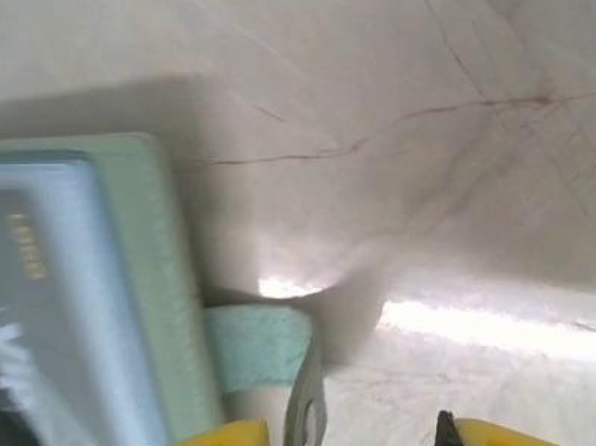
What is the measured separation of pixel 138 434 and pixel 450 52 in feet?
0.366

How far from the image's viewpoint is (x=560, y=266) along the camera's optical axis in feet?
0.361

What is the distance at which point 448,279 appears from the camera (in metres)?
0.119

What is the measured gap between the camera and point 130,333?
0.134 m

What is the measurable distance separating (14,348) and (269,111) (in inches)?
3.42

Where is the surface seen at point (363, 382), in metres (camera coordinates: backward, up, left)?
(-0.134, -0.037, -0.015)

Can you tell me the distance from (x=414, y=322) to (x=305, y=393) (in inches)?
1.08

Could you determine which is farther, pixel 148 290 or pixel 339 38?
pixel 148 290

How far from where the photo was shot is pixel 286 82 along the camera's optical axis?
0.116 metres

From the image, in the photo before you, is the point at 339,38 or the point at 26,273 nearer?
the point at 339,38

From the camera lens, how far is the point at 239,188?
127 mm

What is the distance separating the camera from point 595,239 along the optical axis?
0.106 metres

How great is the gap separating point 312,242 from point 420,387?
4.1 centimetres

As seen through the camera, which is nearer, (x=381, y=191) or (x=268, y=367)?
(x=381, y=191)

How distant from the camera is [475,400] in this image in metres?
0.126

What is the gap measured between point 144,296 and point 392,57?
0.239 ft

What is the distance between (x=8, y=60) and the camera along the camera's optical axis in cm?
13.5

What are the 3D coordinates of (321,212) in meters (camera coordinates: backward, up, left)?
(-0.123, 0.002, -0.005)

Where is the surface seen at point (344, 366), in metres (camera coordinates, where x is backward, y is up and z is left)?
(-0.134, -0.033, -0.011)

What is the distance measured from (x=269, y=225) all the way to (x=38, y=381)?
7.2 cm

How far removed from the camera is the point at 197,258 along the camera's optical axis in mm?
137
